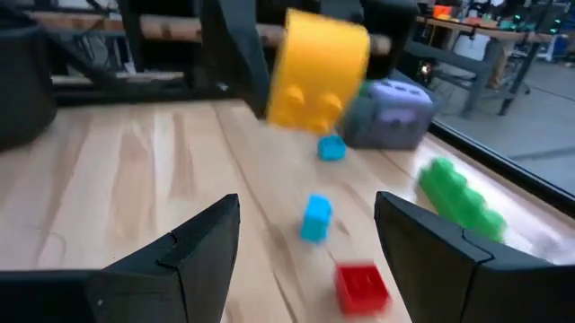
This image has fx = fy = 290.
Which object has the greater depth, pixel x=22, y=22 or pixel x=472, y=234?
Pixel x=22, y=22 is farther.
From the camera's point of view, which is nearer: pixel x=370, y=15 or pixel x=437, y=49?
The nearer one is pixel x=370, y=15.
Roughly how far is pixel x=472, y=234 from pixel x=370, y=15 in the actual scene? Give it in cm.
About 16.5 cm, straight-line.
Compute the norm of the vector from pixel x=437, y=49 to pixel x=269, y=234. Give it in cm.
It's about 351.2 cm.
